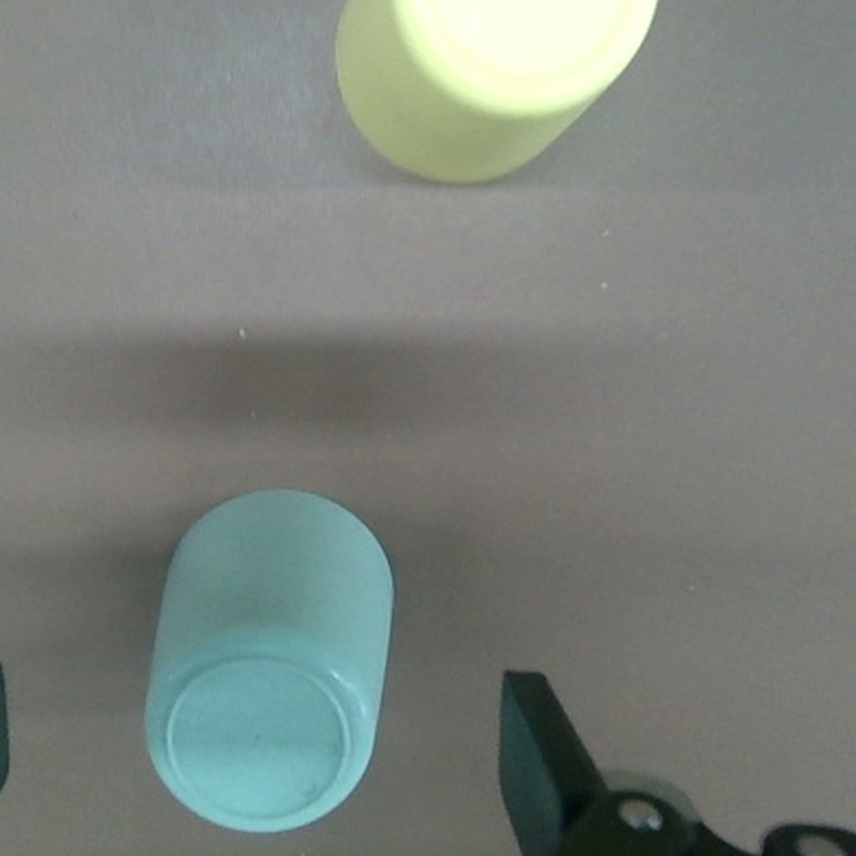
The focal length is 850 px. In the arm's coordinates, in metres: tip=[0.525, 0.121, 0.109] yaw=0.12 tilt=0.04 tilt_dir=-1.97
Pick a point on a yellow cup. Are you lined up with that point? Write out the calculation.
Yellow cup: at (502, 5)
Going straight down, the gripper lands at: (274, 600)
Offset right in the picture ~ 0.049 m
Offset up in the picture ~ 0.134 m
Picture right, in the arm's axes = (cos(yaw), sin(yaw)) = (cos(0.12), sin(0.12)) = (0.993, 0.120)
Picture up, in the arm's axes = (-sin(yaw), cos(yaw)) = (-0.120, 0.993)
Move = offset right * picture right + offset up * picture up = 0.049 * (0.993, 0.120) + 0.134 * (-0.120, 0.993) = (0.033, 0.139) m
New position = tip + move = (0.525, 0.121) + (0.033, 0.139) = (0.558, 0.260) m
Distance to move = sqrt(0.033**2 + 0.139**2) = 0.143 m
Lined up (within 0.02 m)? 0.143 >= 0.02, so no
